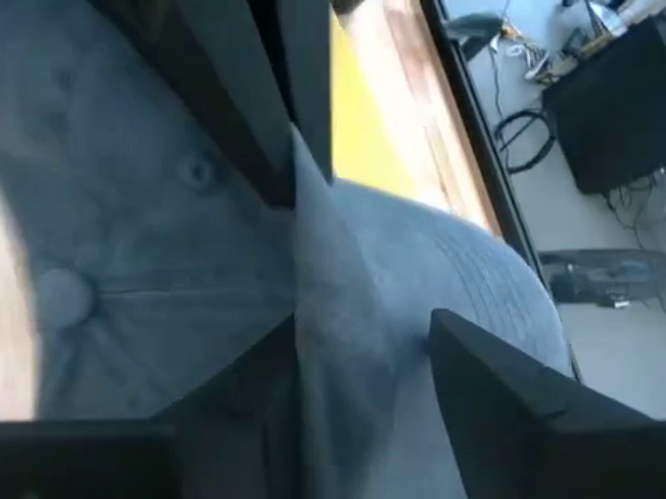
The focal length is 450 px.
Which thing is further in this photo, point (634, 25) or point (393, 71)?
point (634, 25)

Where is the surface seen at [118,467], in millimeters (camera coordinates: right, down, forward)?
(-17, 17, 35)

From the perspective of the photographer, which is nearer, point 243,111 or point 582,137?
point 243,111

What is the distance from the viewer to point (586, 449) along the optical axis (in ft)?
0.17

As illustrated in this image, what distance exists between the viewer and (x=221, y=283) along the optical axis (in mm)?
118

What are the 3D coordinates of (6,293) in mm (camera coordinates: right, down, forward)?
(-183, 25, 251)

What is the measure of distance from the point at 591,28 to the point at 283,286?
3409 mm

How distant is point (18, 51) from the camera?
0.11 meters

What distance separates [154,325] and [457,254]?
82 mm

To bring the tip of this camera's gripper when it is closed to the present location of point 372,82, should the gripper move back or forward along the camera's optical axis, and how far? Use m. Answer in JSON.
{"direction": "forward", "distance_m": 0.349}

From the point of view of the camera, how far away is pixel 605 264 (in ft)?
4.37

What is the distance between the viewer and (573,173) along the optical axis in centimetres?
223.1

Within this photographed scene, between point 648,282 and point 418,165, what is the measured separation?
3.760 feet

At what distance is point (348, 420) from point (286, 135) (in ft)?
0.19

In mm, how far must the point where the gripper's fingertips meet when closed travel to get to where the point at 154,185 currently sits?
67

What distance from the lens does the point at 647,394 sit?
2.15 metres

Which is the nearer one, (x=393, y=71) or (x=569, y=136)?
(x=393, y=71)

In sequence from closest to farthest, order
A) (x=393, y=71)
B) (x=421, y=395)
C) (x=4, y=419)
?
(x=421, y=395)
(x=4, y=419)
(x=393, y=71)

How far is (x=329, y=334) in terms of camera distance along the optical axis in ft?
0.29

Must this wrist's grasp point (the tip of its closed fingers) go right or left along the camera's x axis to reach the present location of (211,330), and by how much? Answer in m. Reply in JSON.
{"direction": "left", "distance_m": 0.043}

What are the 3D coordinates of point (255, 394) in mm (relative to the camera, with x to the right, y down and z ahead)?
(-11, 21, 64)

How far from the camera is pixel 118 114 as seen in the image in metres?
0.11

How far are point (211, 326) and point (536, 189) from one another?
2.14 meters

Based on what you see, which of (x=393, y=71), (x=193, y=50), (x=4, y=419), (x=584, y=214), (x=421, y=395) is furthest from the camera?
(x=584, y=214)

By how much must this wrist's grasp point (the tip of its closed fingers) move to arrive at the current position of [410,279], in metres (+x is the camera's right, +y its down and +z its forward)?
(0.008, -0.012, 0.002)

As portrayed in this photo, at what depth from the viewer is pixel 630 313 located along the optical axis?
2287 millimetres
